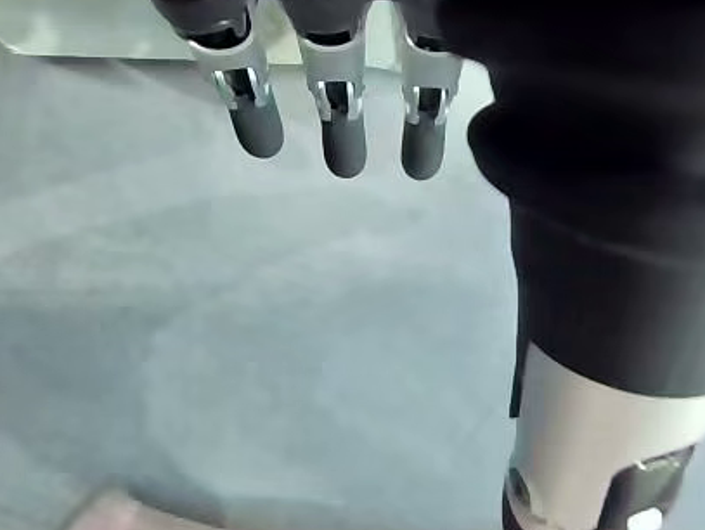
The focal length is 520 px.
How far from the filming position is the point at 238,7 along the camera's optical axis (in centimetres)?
9.2

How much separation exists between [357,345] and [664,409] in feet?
0.331

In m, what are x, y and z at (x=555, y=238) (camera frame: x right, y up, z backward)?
(0.022, 0.003, -0.054)

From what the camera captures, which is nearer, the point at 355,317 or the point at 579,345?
the point at 579,345

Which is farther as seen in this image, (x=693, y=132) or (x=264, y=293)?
(x=264, y=293)

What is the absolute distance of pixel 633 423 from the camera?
0.191ft

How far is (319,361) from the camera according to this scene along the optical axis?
0.501 ft

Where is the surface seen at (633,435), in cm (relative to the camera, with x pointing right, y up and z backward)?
(3.4, -2.1, -5.9)

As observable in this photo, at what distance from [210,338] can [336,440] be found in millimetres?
46

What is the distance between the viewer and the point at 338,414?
0.149 metres

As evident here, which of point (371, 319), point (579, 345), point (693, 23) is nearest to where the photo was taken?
point (693, 23)

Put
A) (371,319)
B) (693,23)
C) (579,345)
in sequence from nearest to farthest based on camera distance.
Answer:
(693,23) → (579,345) → (371,319)

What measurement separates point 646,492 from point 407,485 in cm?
8.7

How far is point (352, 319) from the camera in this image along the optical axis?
0.499 feet

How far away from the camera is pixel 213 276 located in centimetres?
16.4

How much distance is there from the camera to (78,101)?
0.602 ft

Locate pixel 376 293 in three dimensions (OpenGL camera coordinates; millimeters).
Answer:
(7, -8, -151)

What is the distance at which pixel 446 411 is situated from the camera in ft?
0.468

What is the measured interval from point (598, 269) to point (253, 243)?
124 millimetres

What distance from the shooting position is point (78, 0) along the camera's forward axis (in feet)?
0.495

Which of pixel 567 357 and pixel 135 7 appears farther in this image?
pixel 135 7

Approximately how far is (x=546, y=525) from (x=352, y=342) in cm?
8.3

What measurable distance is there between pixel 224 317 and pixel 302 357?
26 millimetres
